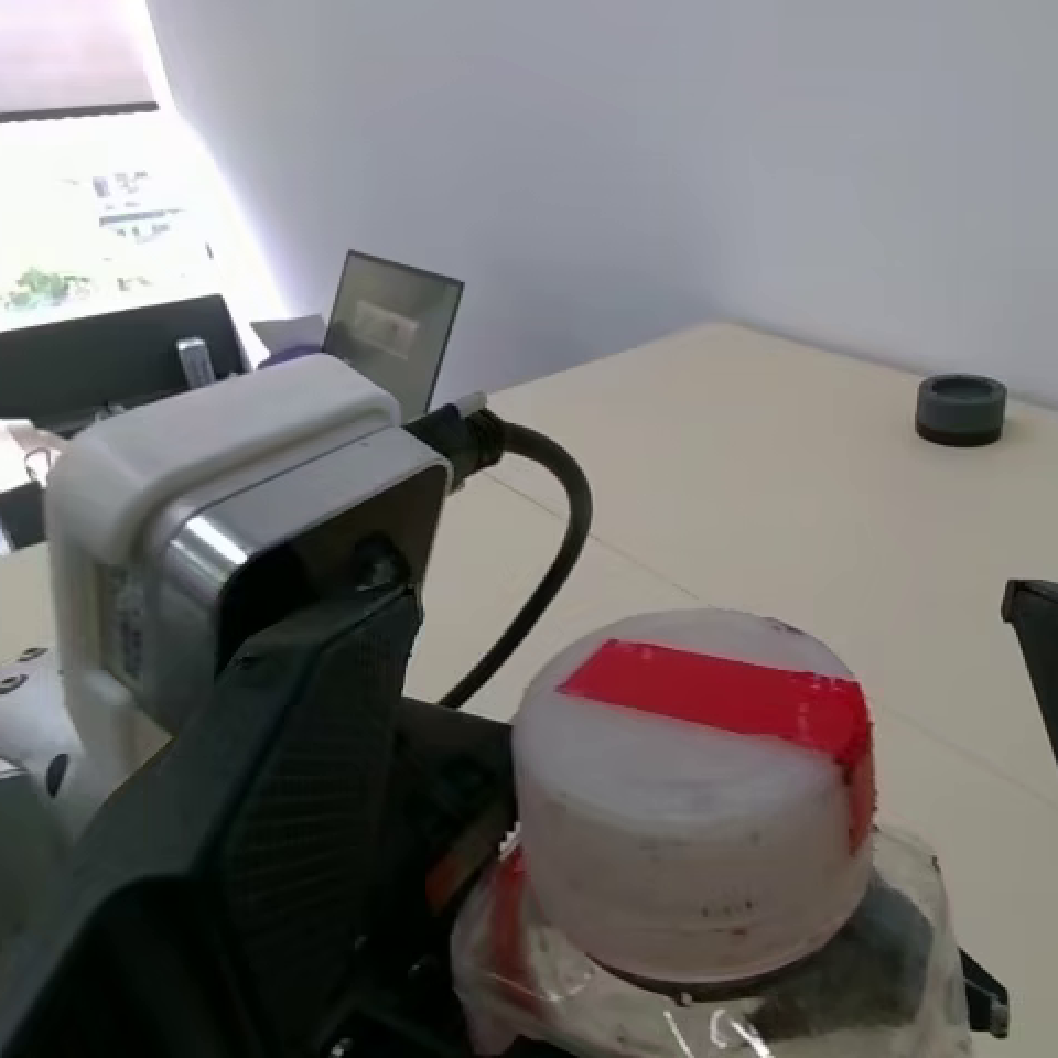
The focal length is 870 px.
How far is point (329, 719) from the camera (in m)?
0.074
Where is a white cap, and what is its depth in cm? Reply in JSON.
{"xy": [697, 816], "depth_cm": 7.4}
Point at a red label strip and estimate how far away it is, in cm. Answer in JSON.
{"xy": [810, 710], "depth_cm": 8.3}
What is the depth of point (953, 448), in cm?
57.6
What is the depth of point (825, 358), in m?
0.738
